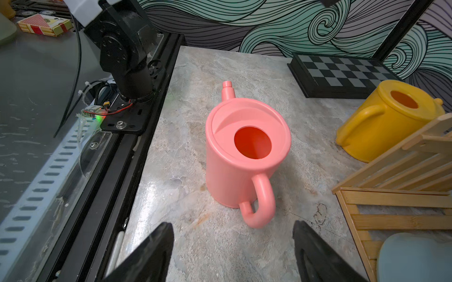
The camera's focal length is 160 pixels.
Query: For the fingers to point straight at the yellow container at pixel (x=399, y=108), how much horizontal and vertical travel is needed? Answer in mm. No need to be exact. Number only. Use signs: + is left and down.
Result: [-252, -21]
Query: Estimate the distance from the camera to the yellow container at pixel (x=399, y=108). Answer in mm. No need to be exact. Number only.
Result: 238
